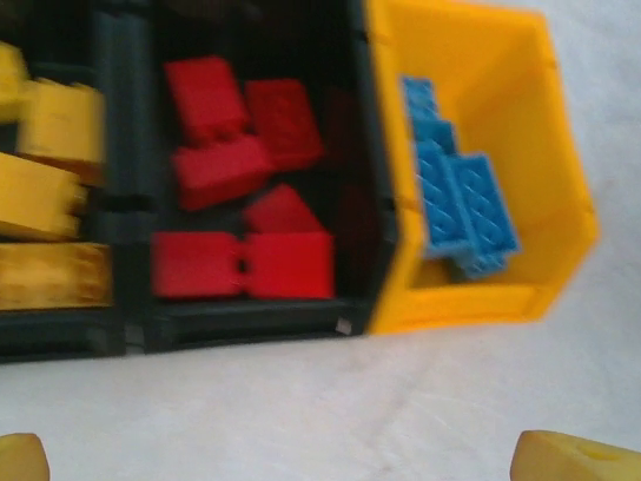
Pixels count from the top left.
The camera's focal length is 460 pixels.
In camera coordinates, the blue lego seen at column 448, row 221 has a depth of 25.9 cm.
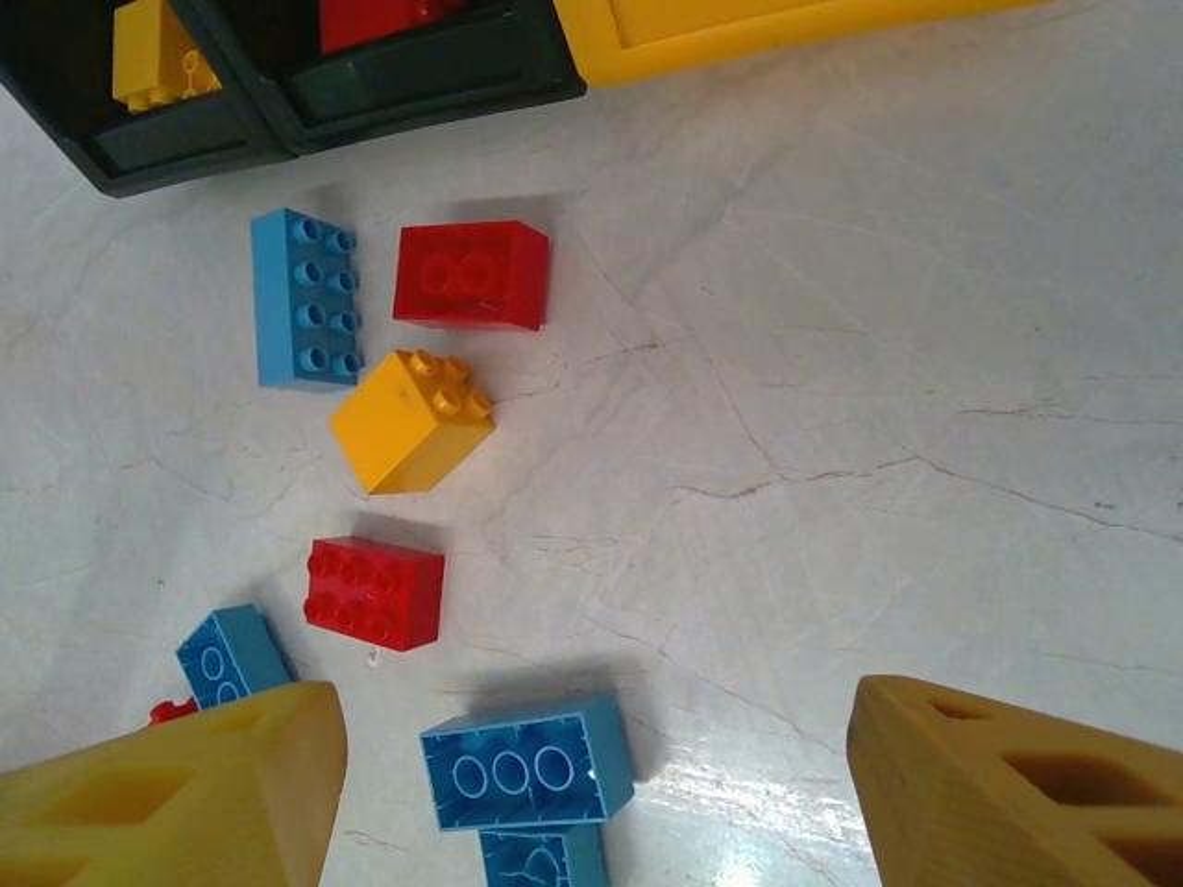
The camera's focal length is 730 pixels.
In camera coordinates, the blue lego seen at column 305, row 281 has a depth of 26.3 cm.
